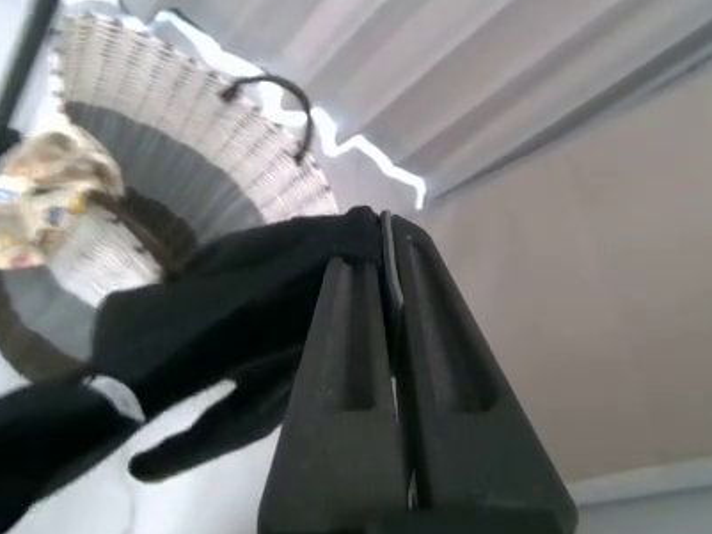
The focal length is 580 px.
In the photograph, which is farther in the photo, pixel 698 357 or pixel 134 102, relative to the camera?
pixel 698 357

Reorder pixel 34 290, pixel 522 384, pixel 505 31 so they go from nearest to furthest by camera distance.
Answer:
pixel 34 290 → pixel 522 384 → pixel 505 31

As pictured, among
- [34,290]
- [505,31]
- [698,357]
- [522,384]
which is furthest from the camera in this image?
[505,31]

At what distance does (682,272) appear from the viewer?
3.601 feet

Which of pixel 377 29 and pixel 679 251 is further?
pixel 377 29

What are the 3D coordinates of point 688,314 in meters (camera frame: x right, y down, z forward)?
(0.600, 0.086, 1.062)

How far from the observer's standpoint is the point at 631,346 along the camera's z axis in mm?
1104

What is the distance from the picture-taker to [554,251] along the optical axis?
129.8 centimetres

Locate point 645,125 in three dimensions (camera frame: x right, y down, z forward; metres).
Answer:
(0.636, -0.314, 1.276)

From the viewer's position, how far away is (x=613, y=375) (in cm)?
110.5

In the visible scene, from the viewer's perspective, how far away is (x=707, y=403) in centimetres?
98.7

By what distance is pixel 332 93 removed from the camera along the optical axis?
5.193ft

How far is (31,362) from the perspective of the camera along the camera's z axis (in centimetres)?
82.0

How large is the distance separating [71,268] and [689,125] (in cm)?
120.4

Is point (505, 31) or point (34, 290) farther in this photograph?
point (505, 31)

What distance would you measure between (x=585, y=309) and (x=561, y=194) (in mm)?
301

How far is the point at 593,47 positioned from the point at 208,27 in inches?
38.34

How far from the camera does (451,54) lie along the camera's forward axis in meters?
1.471

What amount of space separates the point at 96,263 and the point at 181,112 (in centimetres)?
30.7

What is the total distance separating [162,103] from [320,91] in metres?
0.827

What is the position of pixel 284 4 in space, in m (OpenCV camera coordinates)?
(-0.172, -0.634, 1.351)

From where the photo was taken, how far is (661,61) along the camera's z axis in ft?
4.484

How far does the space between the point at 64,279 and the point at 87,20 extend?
0.328m
